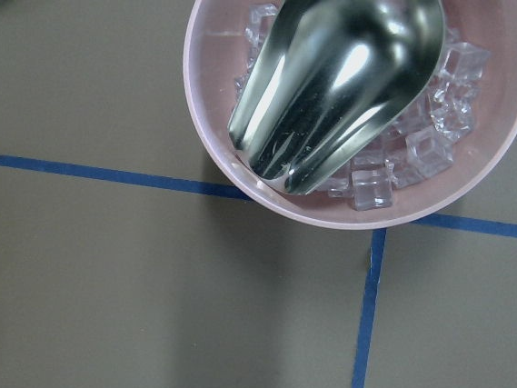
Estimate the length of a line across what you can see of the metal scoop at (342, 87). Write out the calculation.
Actual span ≈ 9.2 cm
Edges: (262, 48), (397, 114)
Span in the image = √((397 − 262)² + (114 − 48)²) = 150 px
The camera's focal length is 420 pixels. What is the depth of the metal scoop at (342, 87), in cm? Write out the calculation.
Distance from the camera = focal length × actual span ÷ span in the image = 420 × 9.2 ÷ 150 = 25.8 cm
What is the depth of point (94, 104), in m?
0.36
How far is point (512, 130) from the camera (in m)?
0.23
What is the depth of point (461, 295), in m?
0.32
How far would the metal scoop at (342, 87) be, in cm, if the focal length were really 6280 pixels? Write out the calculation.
Distance from the camera = focal length × actual span ÷ span in the image = 6280 × 9.2 ÷ 150 = 385.2 cm
